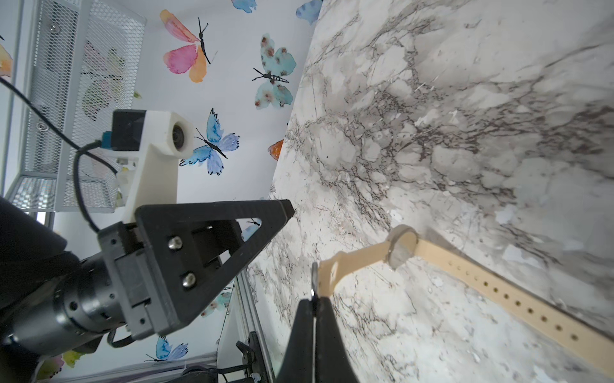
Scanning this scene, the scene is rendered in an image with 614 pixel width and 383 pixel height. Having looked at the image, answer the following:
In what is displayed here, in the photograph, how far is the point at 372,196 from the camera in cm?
23.8

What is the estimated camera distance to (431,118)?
7.71 inches

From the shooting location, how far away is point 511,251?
13.3cm

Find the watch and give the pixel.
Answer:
[402, 244]

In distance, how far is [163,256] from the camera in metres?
0.109

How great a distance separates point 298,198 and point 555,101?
0.313m

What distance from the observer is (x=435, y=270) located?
0.169 m

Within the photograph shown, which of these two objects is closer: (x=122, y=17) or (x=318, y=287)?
(x=318, y=287)

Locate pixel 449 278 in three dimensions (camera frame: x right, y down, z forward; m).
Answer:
(0.105, 0.061, 0.160)

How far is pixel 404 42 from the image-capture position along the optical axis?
0.788ft

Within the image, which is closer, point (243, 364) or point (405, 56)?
point (405, 56)

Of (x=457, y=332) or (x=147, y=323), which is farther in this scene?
(x=457, y=332)

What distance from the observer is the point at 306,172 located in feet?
1.240

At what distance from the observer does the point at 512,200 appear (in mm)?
137

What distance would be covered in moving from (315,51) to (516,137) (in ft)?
1.315

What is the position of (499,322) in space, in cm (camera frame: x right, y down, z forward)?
(11.7, 7.6, 13.2)

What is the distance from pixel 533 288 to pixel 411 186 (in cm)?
10.1

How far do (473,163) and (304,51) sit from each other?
47.1 centimetres
